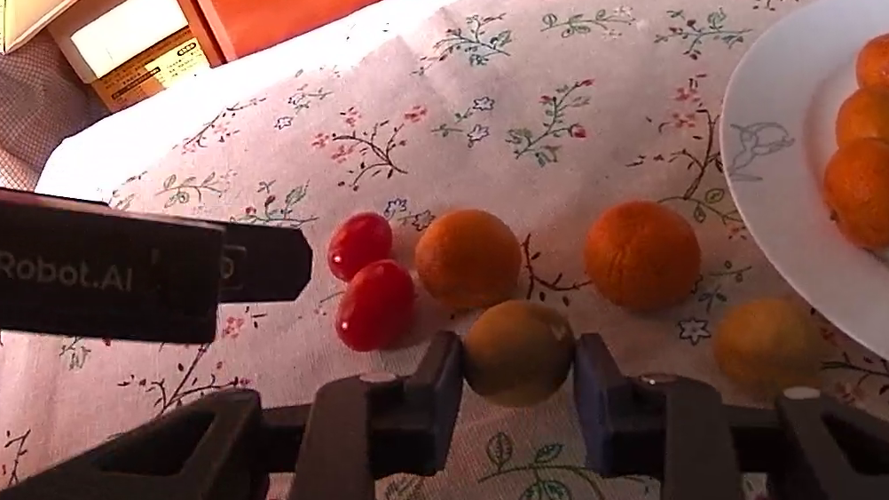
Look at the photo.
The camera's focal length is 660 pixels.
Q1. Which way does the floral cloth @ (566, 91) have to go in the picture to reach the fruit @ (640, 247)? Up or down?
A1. down

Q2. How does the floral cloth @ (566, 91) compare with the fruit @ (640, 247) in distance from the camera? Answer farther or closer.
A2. farther

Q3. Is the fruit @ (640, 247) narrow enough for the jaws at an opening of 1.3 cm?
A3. no

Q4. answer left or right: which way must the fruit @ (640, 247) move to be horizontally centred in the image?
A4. left

